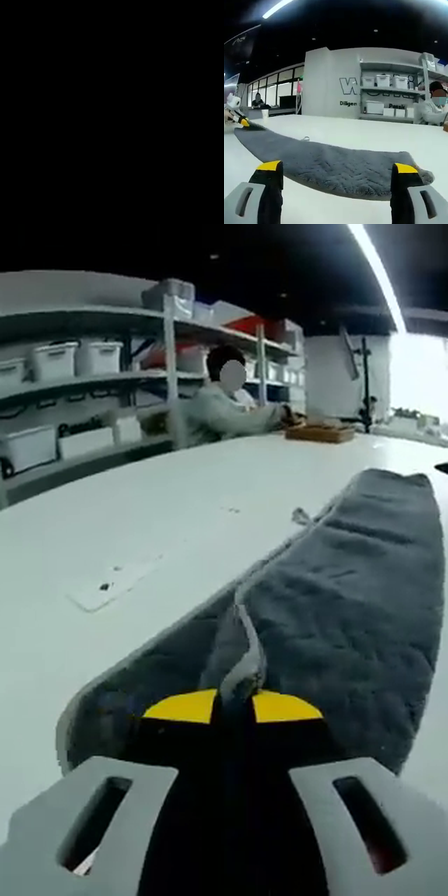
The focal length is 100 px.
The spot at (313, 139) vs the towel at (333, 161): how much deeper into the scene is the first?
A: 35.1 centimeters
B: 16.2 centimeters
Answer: B
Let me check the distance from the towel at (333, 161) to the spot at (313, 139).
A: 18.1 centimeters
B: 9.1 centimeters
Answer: A
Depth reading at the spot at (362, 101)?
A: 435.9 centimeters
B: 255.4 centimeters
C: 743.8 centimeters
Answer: B
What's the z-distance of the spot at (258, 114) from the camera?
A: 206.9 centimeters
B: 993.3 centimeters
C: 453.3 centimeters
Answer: A
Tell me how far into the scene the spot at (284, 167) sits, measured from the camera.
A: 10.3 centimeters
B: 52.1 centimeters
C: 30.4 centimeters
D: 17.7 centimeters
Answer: D
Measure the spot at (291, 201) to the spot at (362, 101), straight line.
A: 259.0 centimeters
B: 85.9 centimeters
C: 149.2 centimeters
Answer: A
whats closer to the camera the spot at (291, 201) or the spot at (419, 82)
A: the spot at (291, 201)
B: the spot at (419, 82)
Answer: A
